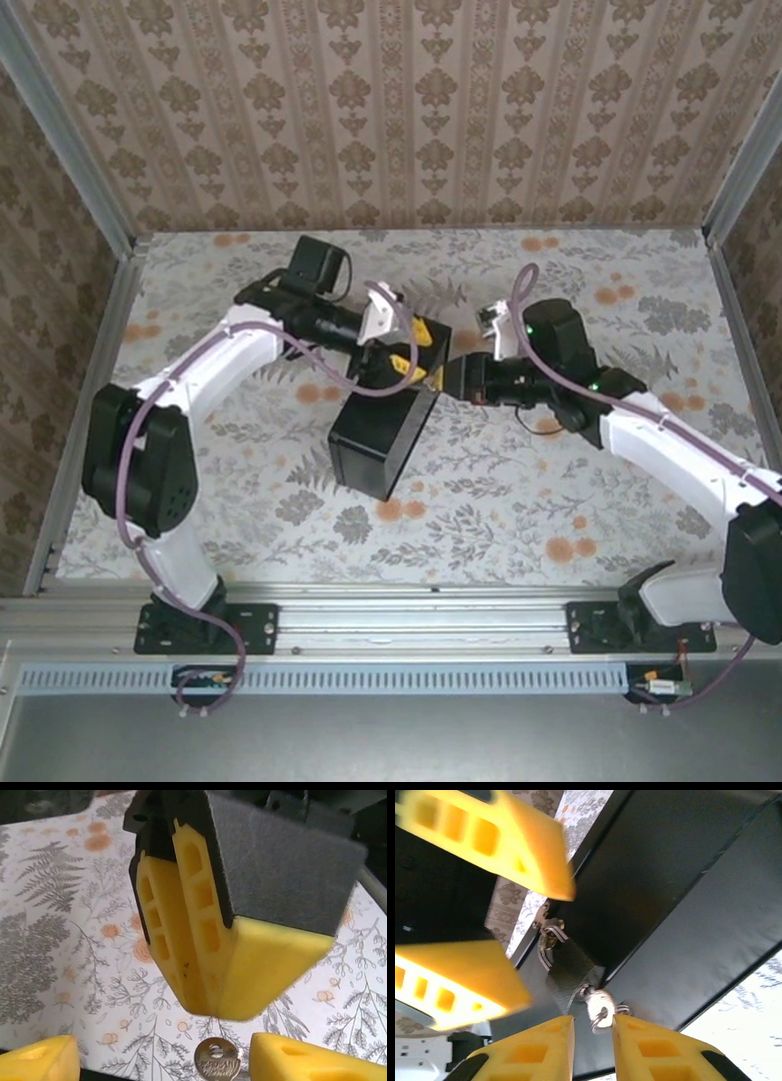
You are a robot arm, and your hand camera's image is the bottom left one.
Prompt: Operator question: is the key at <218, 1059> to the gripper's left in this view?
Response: No

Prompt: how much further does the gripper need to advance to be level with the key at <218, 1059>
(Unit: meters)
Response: 0.019 m

